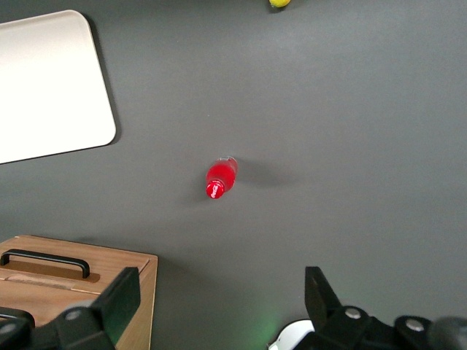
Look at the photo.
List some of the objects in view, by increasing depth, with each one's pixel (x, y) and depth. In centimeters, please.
- red bottle: [220, 178]; 46.4 cm
- wooden box: [42, 289]; 48.1 cm
- white plastic object: [54, 99]; 58.3 cm

